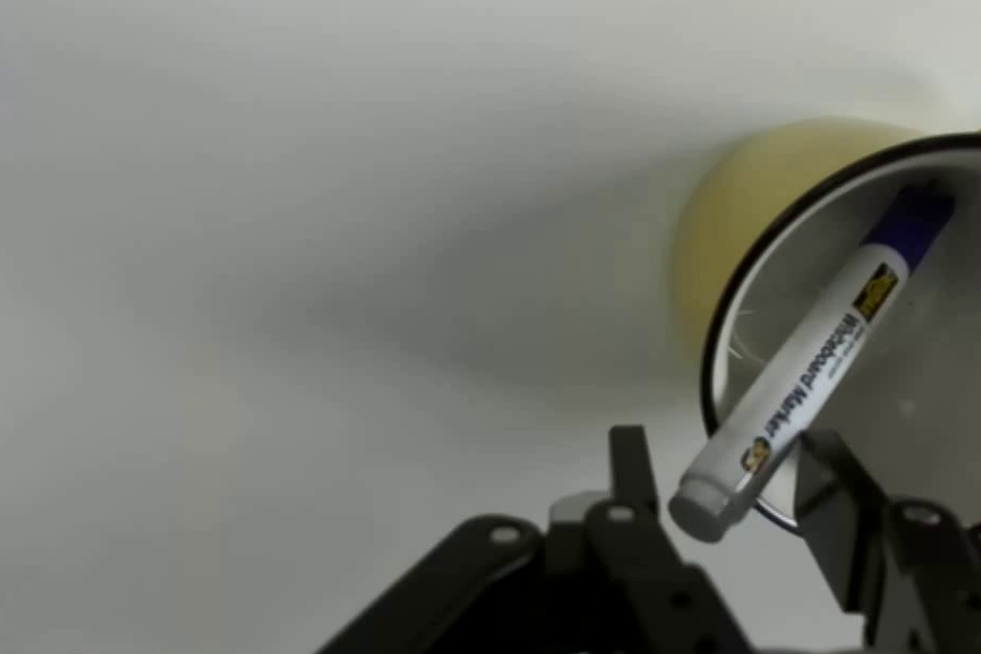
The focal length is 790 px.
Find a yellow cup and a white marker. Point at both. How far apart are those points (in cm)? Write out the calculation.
Yellow cup: at (740, 207), depth ≈ 20.5 cm
White marker: at (812, 359), depth ≈ 16.6 cm
Offset in the image plane ≈ 4.2 cm
Depth offset = 20.5 - 16.6 = 3.9 cm
Distance = √(offset in the image plane² + depth offset²) = √(4.2² + 3.9²) = 5.7 cm
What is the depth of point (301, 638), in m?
0.10
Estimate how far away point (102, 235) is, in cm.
23.5
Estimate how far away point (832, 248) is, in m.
0.23
